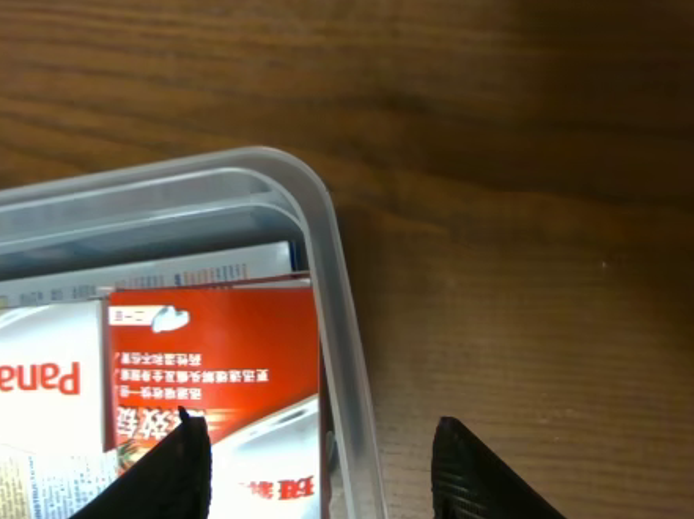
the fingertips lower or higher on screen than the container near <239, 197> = Lower.
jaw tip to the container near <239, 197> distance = 14.6 cm.
